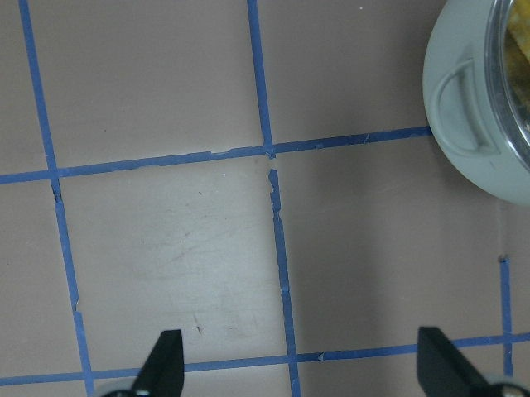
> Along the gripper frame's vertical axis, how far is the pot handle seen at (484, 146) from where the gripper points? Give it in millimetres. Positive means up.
82
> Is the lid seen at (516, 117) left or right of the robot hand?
right
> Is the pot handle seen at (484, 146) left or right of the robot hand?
right
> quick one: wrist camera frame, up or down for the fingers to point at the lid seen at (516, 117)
up
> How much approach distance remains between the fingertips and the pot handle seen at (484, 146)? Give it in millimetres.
137
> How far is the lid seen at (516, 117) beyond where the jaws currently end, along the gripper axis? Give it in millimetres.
122
